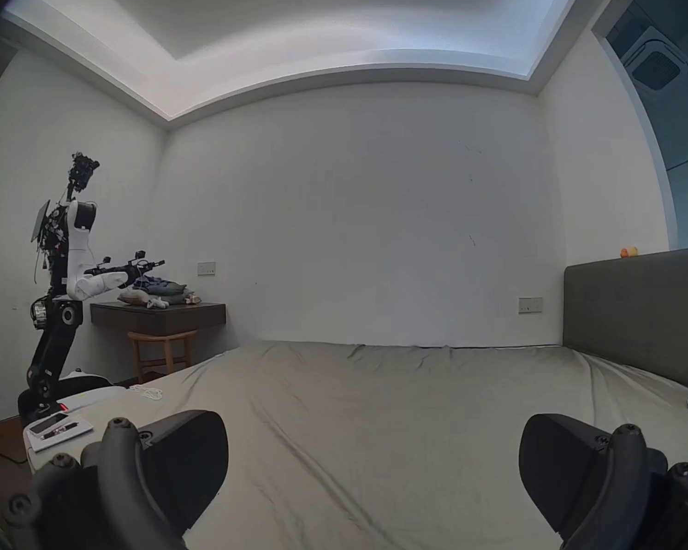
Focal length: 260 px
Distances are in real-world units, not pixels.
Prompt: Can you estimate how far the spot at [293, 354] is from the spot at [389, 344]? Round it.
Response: About 2 feet

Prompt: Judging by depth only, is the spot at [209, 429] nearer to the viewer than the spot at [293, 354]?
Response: Yes

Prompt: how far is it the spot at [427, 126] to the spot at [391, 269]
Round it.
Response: About 3 feet

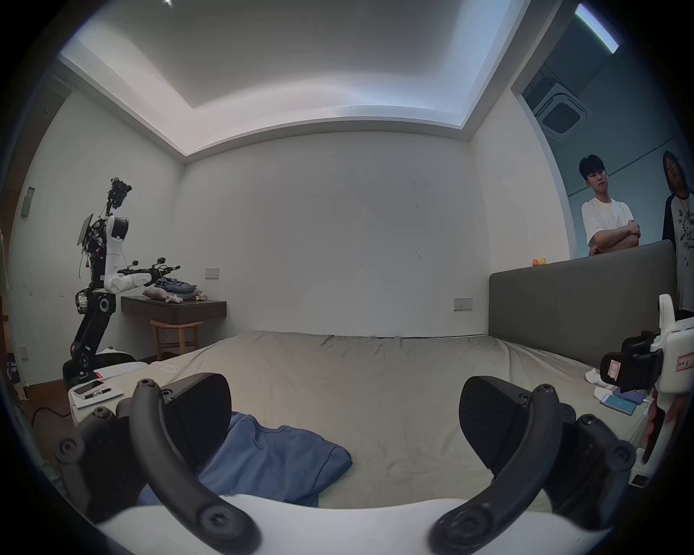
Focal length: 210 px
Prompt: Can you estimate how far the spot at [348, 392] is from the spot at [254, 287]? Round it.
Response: About 4 feet

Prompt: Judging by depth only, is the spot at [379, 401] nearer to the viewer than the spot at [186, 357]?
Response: Yes

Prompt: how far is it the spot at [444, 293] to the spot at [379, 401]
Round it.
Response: About 4 feet

